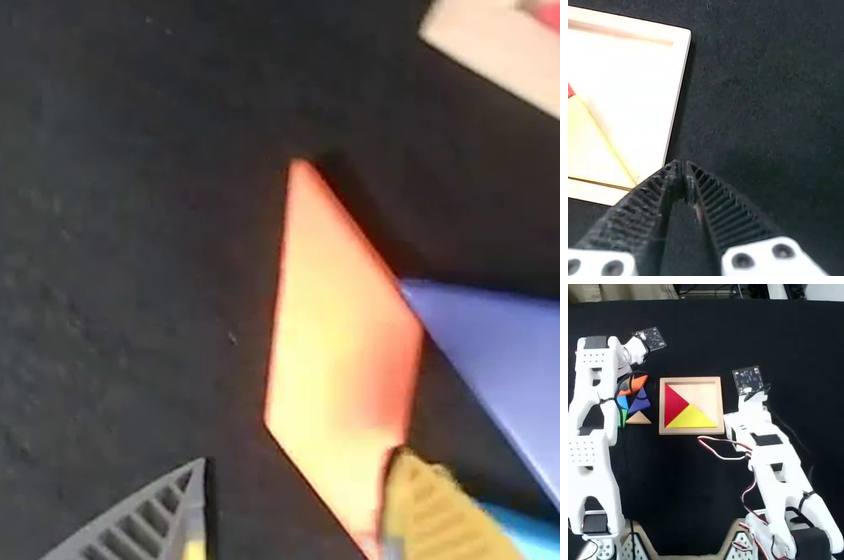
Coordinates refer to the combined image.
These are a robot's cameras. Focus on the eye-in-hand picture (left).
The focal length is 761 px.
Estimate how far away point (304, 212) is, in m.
0.13
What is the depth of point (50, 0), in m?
0.12
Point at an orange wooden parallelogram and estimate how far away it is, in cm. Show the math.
Pixel: (341, 349)
Endpoints: (271, 356), (417, 371)
Size in the image = sqrt((417 - 271)^2 + (371 - 356)^2) = 147 px
True size ≈ 2.6 cm
Depth = focal length * true size / size in the image = 761 * 2.6 / 147 = 13.5 cm
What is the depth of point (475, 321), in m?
0.13
